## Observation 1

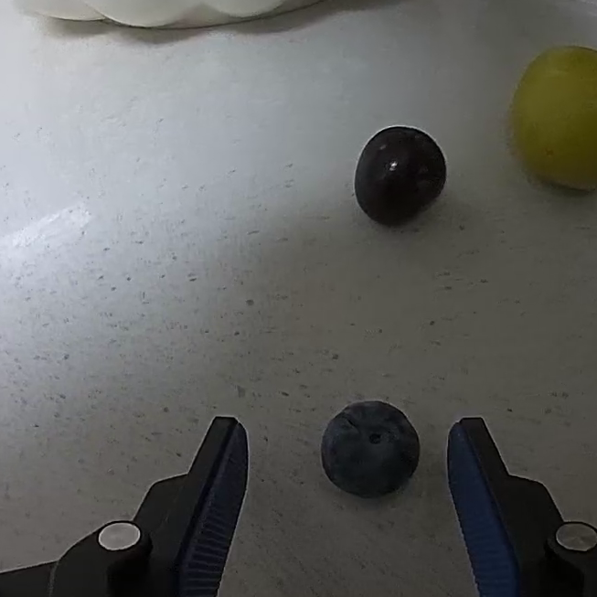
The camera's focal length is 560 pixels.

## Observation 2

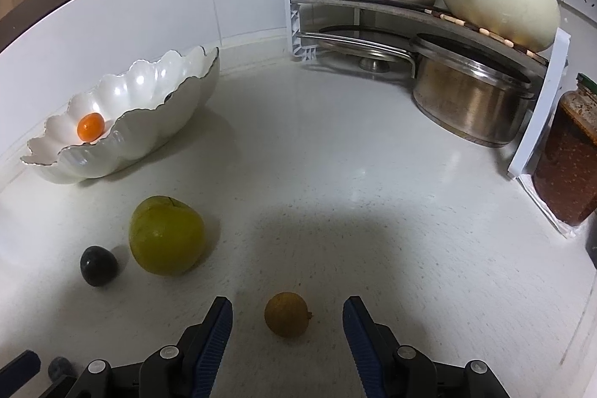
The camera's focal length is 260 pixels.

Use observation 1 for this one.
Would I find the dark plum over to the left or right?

Right.

